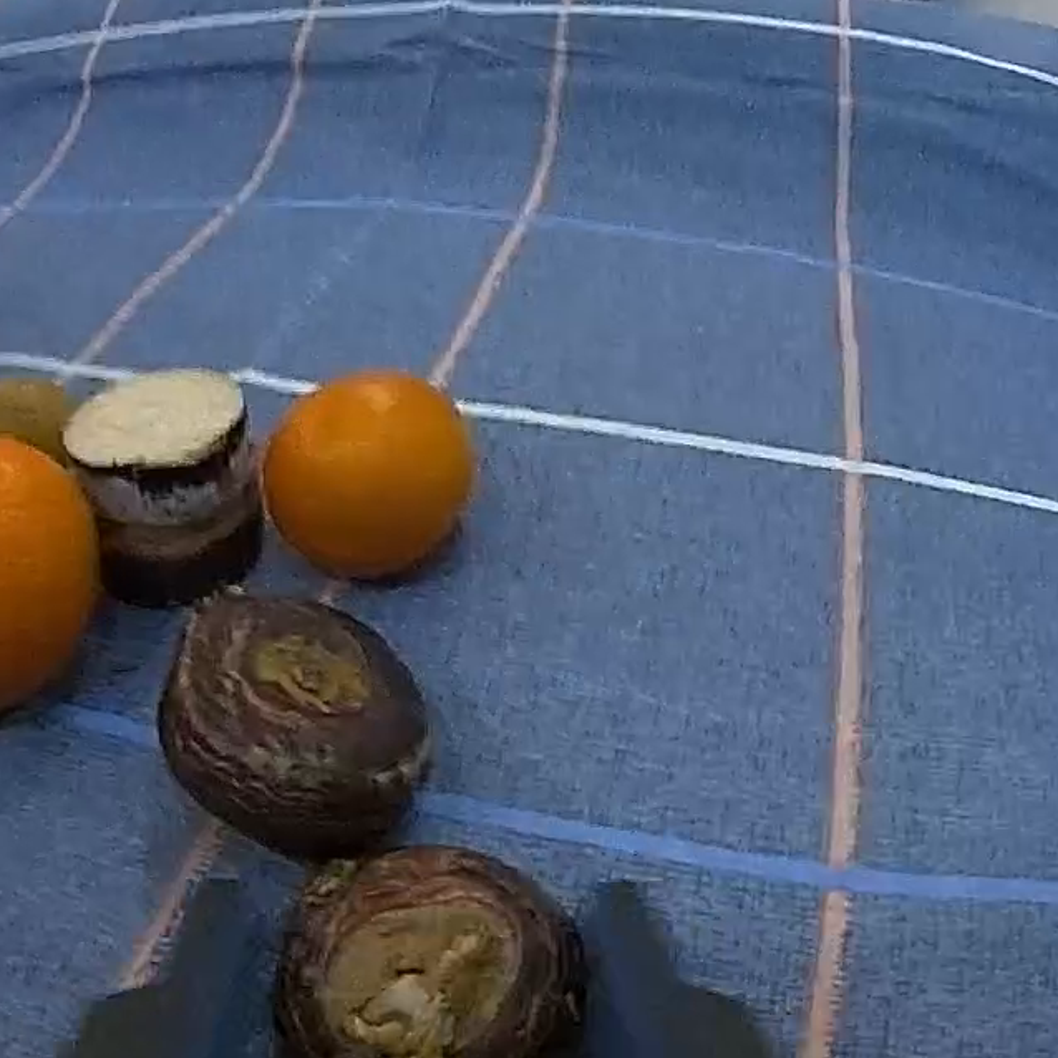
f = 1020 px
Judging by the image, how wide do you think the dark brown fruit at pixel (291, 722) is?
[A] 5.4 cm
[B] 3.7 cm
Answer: B
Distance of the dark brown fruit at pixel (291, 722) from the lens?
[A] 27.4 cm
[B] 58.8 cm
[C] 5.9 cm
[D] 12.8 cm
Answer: D
